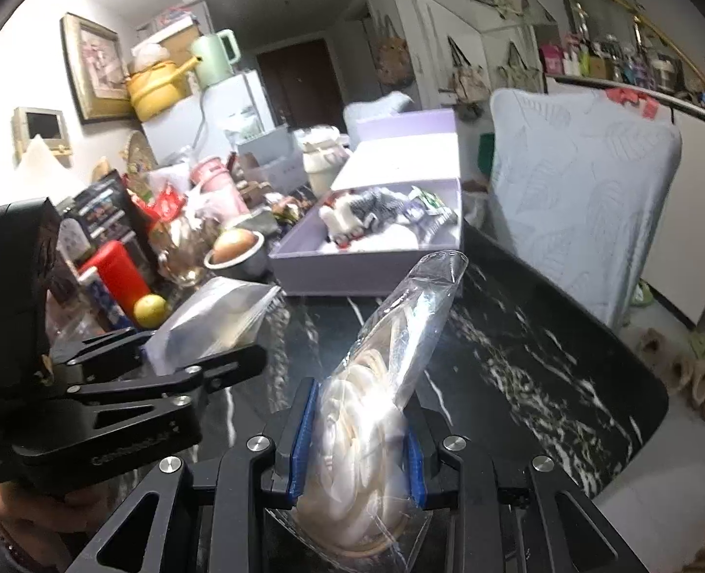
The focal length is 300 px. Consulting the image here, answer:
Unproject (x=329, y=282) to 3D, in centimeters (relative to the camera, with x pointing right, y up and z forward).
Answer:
(-2.6, 0.4, 35.0)

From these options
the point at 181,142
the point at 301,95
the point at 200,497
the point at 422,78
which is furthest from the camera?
the point at 301,95

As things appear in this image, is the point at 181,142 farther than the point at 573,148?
Yes

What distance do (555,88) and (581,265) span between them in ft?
4.682

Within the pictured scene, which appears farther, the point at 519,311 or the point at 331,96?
the point at 331,96

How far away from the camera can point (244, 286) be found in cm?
16.5

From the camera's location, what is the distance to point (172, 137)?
93.3 cm

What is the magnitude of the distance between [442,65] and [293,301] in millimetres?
2117

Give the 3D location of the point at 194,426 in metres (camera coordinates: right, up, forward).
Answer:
(-0.059, -0.051, 0.091)

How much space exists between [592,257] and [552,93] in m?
1.431

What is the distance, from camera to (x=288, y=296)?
1.254 ft

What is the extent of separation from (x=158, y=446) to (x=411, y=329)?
0.106 m

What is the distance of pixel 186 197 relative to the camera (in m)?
0.597

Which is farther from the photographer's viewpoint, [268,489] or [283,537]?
[283,537]

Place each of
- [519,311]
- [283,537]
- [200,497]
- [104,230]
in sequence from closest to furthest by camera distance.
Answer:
[200,497], [283,537], [519,311], [104,230]

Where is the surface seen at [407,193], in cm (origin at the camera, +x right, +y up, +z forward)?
(8.9, 15.5, 47.3)

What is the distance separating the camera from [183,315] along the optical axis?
0.158 meters

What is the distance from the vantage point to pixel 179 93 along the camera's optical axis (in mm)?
865

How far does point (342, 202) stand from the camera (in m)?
0.426

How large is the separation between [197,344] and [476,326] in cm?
23.4

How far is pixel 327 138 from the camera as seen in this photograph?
22.51 inches

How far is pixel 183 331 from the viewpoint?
0.153 meters

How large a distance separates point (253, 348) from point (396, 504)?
0.111 m
